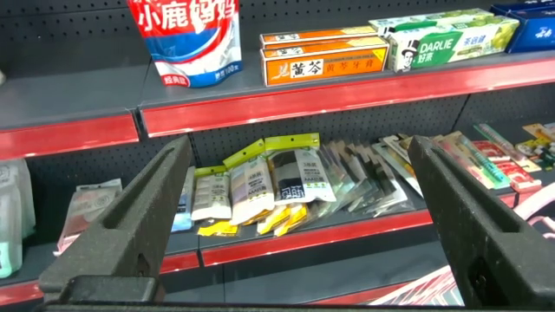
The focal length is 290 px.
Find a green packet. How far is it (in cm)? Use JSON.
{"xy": [434, 46], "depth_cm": 44.2}
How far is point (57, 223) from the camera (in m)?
0.748
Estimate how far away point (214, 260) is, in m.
0.712
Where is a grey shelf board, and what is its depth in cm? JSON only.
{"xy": [75, 78], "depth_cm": 48.9}
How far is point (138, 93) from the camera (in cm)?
44.2
